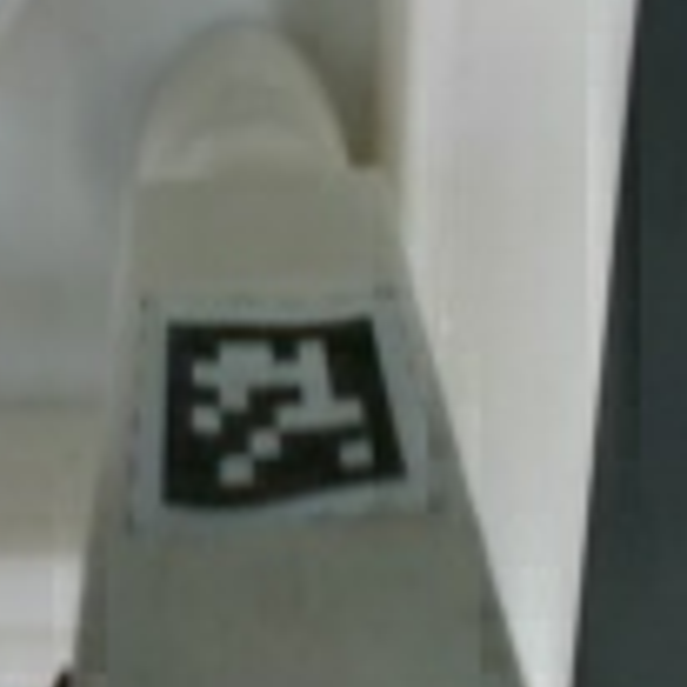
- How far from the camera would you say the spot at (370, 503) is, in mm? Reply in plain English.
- The spot at (370, 503) has a depth from the camera of 80 millimetres.
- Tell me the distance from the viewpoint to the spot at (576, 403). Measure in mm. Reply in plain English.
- Seen from the camera, the spot at (576, 403) lies at a depth of 145 millimetres.
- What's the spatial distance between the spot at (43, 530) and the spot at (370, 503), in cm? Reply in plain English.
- The 3D distance between the spot at (43, 530) and the spot at (370, 503) comes to 8 centimetres.
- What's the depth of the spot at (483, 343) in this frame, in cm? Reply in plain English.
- The spot at (483, 343) lies at roughly 14 centimetres from the camera.
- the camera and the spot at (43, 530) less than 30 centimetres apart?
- Yes
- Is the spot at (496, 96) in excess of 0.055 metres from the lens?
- Yes
